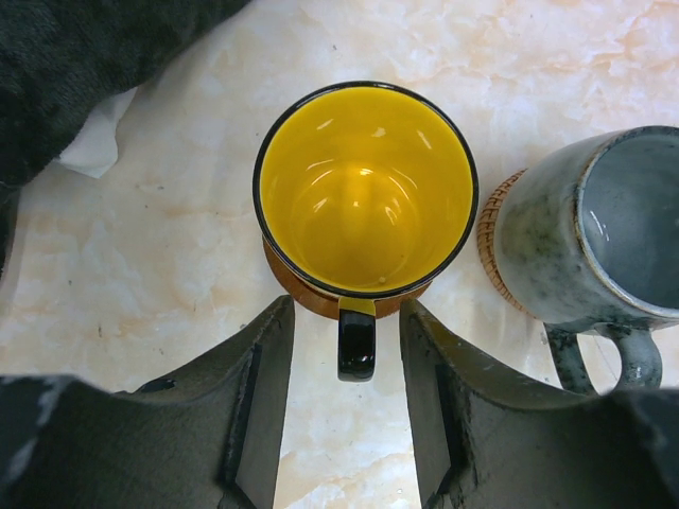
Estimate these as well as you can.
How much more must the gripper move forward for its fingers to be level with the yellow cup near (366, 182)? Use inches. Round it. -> approx. 4 inches
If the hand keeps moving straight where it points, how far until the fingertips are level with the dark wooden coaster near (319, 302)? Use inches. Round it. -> approx. 2 inches
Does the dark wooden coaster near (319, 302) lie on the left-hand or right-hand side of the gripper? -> left
